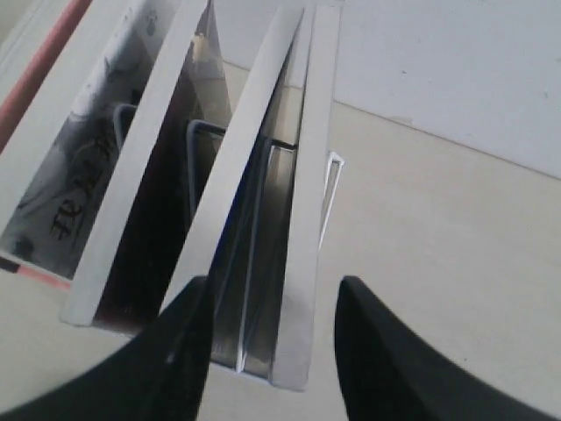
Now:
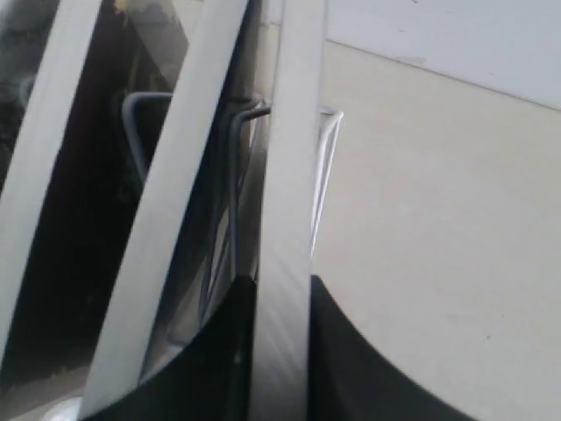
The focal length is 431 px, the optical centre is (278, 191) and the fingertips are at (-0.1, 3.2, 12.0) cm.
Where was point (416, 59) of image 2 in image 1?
[406, 119]
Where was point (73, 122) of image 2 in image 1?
[159, 141]
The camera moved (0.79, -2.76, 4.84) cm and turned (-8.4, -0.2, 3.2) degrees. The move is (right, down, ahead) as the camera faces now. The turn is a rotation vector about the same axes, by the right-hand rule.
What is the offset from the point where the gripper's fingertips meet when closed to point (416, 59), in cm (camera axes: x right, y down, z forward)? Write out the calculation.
Same point in image 1: (406, 119)
Lens distortion: small
With the camera's turn undone = (406, 119) rotated by (8.4, 0.2, -3.2) degrees = (406, 44)
Parallax in y = 44 - 59 = -15 px
Pixels from centre = 44 - 191 = -147 px
Depth = (focal length × move down - pixels from centre × move ahead) / parallax = (431 × (-2.76) - (-147) × 4.84) / (-15) = (-1189.56 - (-711.48)) / (-15) = -478.08 / (-15) = 31.9 cm
Right of the camera = (x - centre x) × depth / focal length = (416 - 278) × 31.9 / 431 = 10.2 cm
Down from the camera = (y - centre y) × depth / focal length = (59 - 191) × 31.9 / 431 = -9.8 cm
From the fingertips = (right, down, depth) - fingertips = (10.2, -9.8, 31.9) - (-0.1, 3.2, 12.0) = (10.3, -13.0, 19.9) cm
Is that point where the fingertips would close? no
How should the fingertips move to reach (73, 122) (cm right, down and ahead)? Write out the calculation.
Same point in image 1: (159, 141)
Lens distortion: small
With the camera's turn undone = (159, 141) rotated by (8.4, 0.2, -3.2) degrees = (153, 82)
Parallax in x = 153 - 73 = 80 px
Pixels from centre = 153 - 278 = -125 px
Depth = (focal length × move right - pixels from centre × move ahead) / parallax = (431 × 0.79 - (-125) × 4.84) / 80 = (340.49 - (-605)) / 80 = 945.49 / 80 = 11.8 cm
Right of the camera = (x - centre x) × depth / focal length = (73 - 278) × 11.8 / 431 = -5.6 cm
Down from the camera = (y - centre y) × depth / focal length = (122 - 191) × 11.8 / 431 = -1.9 cm
From the fingertips = (right, down, depth) - fingertips = (-5.6, -1.9, 11.8) - (-0.1, 3.2, 12.0) = (-5.5, -5.1, -0.2) cm
Is that point where the fingertips would close? no
